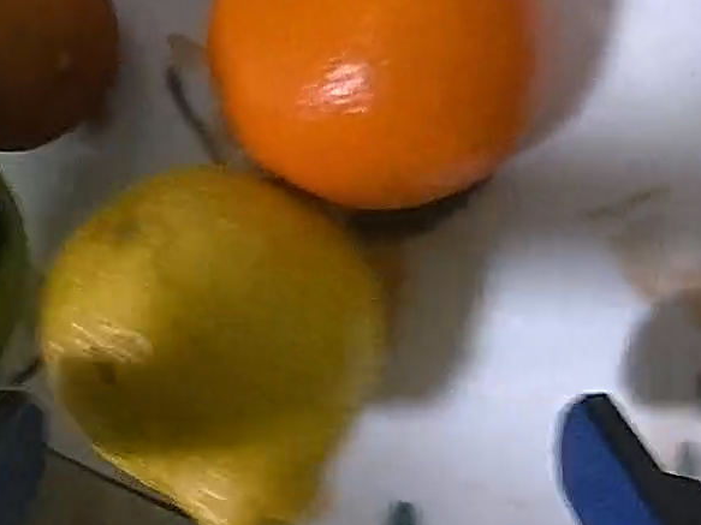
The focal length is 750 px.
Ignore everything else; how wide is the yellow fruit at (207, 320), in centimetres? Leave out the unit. 5.6
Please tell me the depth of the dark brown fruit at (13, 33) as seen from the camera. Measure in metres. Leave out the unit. 0.141
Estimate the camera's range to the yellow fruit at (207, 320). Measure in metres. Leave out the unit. 0.111
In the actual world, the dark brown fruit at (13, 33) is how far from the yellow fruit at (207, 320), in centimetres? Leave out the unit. 7.5
